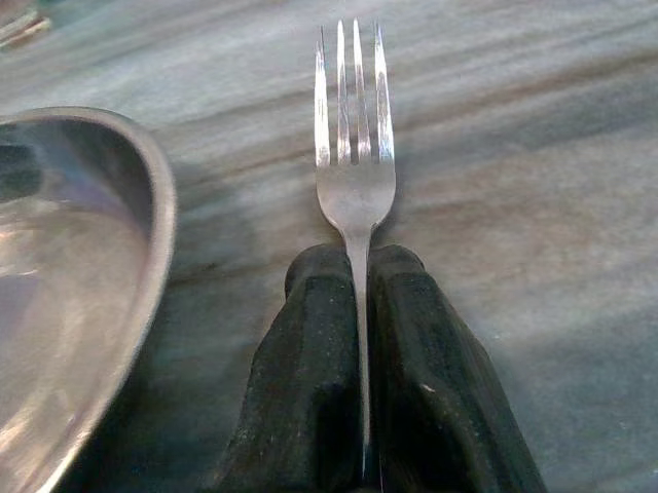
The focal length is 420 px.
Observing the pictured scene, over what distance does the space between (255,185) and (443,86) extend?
6.9 centimetres

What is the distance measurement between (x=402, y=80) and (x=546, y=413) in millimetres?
109

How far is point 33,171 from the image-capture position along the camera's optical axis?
0.422ft

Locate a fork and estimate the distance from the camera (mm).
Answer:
[356,193], 127 mm

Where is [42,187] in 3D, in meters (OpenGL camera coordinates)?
(-0.091, 0.017, -0.132)

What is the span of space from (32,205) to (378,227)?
11.2 cm

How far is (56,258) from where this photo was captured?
4.99 inches

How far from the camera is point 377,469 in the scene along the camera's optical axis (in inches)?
2.82

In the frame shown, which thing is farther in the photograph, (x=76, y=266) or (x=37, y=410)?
(x=76, y=266)

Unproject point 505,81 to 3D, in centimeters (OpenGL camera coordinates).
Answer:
(5.6, 5.1, -13.2)

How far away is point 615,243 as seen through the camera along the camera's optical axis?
9.4 cm

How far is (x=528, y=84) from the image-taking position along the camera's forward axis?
129 millimetres

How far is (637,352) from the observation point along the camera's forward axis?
7.9 cm

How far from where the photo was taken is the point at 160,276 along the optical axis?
78 millimetres

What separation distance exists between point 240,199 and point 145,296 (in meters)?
0.057

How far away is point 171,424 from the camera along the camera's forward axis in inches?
3.45

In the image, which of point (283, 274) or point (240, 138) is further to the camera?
point (240, 138)

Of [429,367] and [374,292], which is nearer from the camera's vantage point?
[429,367]
